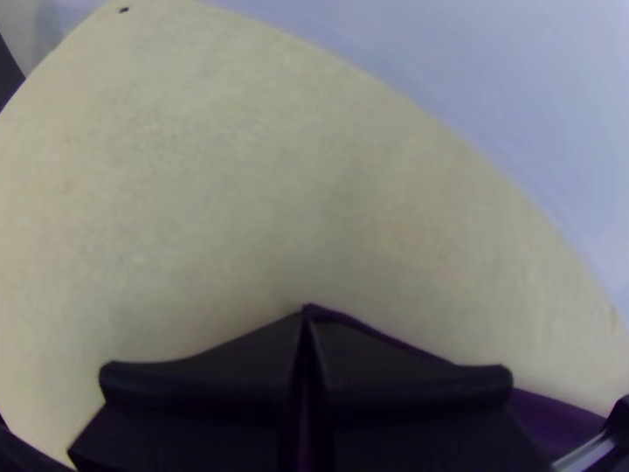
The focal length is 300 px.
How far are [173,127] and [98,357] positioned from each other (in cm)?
10.0

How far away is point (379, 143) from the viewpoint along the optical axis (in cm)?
14.1

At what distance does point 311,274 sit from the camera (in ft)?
0.38

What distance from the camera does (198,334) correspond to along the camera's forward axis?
0.329 feet

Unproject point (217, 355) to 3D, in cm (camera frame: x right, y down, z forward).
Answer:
(-2.0, 2.4, 5.6)

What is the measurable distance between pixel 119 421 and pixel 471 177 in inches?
7.21

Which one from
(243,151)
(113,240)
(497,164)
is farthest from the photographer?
(497,164)

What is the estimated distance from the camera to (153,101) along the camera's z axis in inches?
4.50

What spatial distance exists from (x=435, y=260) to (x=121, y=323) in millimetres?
138

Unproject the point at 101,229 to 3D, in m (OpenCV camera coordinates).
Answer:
(-0.084, -0.003, 0.098)

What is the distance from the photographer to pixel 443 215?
143 millimetres

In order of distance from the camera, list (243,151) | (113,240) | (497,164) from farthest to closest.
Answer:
(497,164), (243,151), (113,240)

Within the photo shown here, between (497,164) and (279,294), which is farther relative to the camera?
(497,164)

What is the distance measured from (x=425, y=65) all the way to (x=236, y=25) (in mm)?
199

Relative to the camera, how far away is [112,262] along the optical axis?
0.316 ft

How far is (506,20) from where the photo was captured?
16.7 cm

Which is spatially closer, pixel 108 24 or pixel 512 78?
pixel 108 24

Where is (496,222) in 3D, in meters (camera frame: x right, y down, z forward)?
(0.107, -0.008, 0.154)

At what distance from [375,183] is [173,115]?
9.7 cm

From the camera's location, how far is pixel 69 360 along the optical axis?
8.2 centimetres

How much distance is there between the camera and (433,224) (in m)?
0.14

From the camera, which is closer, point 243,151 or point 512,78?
point 243,151

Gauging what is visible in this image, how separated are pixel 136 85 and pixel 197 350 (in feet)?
0.41
